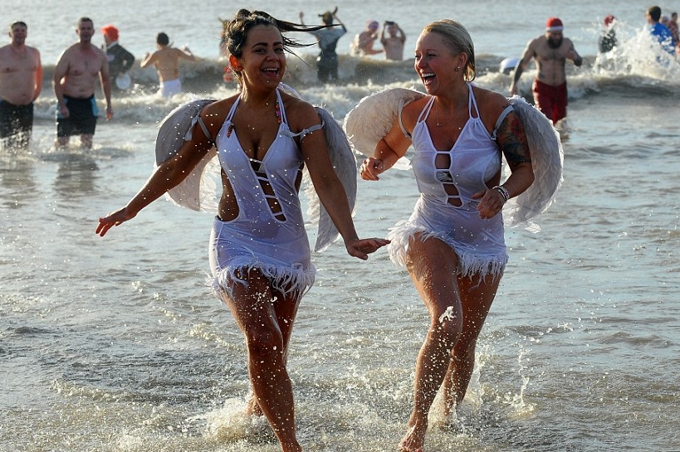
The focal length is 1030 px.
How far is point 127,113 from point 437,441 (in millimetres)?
15874

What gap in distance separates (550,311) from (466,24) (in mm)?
52743

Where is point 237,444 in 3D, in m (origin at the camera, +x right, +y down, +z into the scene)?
(-0.46, 0.98, 4.60)

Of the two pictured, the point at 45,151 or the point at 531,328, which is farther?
the point at 45,151

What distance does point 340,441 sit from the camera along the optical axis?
4682 mm

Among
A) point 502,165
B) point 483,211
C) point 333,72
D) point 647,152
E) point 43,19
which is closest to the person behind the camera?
point 483,211

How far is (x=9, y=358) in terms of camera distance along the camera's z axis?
5.79m

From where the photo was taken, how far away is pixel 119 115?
19413mm

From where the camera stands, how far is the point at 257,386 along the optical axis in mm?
4101

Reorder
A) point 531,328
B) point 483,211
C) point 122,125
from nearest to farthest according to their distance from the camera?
point 483,211
point 531,328
point 122,125

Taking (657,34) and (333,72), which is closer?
(657,34)

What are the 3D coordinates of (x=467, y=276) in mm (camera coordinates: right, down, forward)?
(569, 227, 4608)

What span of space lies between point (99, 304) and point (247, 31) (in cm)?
332

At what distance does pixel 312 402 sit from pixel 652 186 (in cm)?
696

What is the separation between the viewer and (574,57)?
13791mm

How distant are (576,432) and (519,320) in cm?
177

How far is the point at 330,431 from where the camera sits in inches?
189

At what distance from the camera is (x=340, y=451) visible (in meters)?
4.56

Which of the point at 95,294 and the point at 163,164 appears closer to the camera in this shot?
the point at 163,164

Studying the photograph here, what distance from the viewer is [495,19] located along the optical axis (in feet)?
200

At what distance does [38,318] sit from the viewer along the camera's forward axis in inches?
259

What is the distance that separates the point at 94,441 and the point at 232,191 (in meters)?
1.32

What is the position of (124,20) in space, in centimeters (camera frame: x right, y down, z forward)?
(-1368, -1305, 6538)
